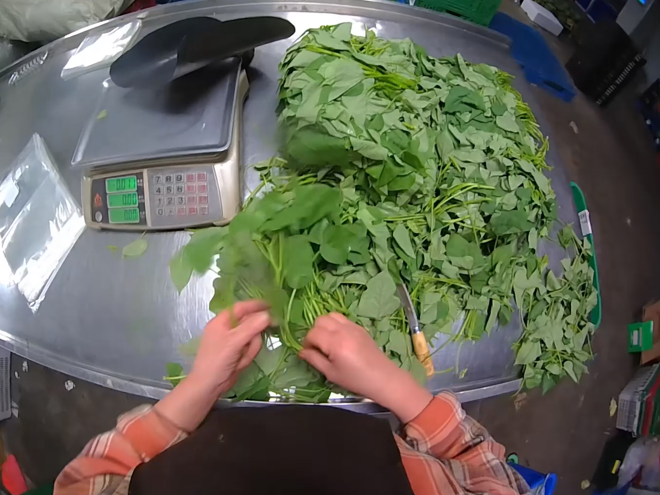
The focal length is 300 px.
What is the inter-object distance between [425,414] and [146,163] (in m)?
0.575

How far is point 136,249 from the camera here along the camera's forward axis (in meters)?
0.486

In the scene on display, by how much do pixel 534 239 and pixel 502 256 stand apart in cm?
7.4

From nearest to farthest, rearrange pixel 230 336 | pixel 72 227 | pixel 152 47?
1. pixel 230 336
2. pixel 152 47
3. pixel 72 227

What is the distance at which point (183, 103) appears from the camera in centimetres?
45.8

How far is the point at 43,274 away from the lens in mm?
426

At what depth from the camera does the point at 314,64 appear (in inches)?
16.54

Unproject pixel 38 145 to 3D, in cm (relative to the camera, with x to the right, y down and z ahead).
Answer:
(-74.4, -27.2, 46.8)

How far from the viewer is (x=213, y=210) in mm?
477

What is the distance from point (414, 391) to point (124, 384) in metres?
0.452

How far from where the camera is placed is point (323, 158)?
1.507 ft

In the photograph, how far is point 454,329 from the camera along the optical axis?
53.4 cm

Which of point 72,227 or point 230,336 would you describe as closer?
point 230,336

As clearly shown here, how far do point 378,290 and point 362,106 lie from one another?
286 mm

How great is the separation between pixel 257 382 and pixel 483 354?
1.406 feet

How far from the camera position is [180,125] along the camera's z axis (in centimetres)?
44.9

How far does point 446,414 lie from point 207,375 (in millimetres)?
285

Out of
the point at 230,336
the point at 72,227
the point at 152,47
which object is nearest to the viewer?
the point at 230,336

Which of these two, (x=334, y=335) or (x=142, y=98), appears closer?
(x=334, y=335)

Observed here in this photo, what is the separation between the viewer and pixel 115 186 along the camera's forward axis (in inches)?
17.47

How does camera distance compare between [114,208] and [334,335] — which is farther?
[114,208]

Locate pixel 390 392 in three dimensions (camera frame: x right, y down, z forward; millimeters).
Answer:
(73, 162, 309)

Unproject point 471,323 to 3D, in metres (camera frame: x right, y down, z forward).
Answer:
(0.272, 0.141, 0.513)
